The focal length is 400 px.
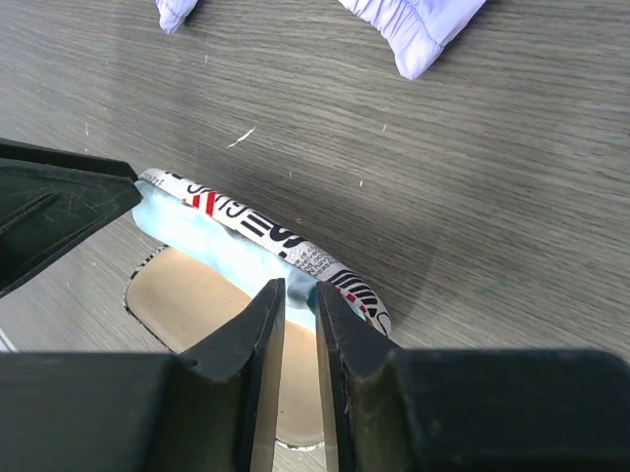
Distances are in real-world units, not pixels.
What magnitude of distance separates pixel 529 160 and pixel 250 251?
113 millimetres

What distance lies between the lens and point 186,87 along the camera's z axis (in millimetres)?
255

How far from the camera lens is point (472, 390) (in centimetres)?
3.3

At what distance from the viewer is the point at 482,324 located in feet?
0.549

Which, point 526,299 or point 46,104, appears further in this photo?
point 46,104

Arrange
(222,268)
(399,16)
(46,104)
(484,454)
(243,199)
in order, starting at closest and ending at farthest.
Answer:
(484,454), (399,16), (222,268), (243,199), (46,104)

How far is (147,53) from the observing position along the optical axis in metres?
0.274

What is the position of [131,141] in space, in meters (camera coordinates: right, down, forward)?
(-0.138, -0.071, 0.299)

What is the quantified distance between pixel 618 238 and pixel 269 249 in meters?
0.123

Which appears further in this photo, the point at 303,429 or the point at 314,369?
the point at 314,369

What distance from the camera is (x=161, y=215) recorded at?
20.3 centimetres

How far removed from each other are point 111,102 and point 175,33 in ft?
0.303

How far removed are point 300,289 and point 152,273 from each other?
0.443 feet

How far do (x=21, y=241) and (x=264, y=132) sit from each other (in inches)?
5.06

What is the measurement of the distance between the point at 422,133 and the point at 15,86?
447mm

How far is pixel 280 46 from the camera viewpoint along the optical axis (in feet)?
0.682

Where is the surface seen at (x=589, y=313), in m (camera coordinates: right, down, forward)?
(0.098, 0.028, 0.145)

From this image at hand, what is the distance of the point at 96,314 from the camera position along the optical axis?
1.227 ft

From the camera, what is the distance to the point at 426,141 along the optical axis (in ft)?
0.561

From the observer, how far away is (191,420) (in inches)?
1.66

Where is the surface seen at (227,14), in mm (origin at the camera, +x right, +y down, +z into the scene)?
(-50, -125, 227)

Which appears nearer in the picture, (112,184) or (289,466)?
(112,184)

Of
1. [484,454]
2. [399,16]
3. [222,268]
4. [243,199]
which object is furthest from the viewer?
[243,199]
